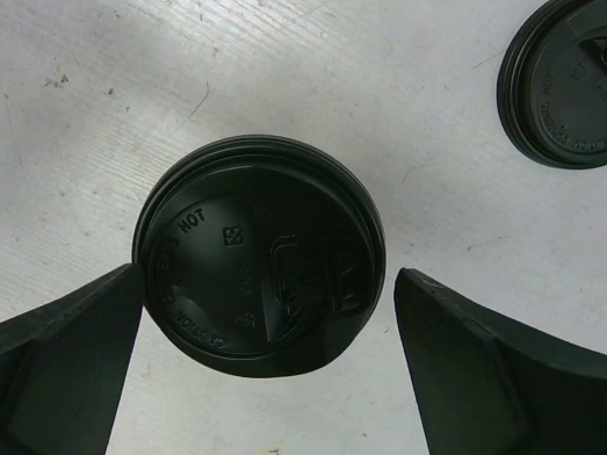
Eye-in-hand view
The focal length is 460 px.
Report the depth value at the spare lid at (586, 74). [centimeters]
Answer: I'd say 22.3 centimeters.
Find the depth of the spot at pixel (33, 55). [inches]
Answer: Maybe 8.5 inches.
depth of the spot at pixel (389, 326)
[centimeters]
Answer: Close to 28.1 centimeters.
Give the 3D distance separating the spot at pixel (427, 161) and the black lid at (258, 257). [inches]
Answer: It's about 5.4 inches.
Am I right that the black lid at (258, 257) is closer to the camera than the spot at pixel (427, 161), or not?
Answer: Yep
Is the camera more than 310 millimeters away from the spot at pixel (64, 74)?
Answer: Nope
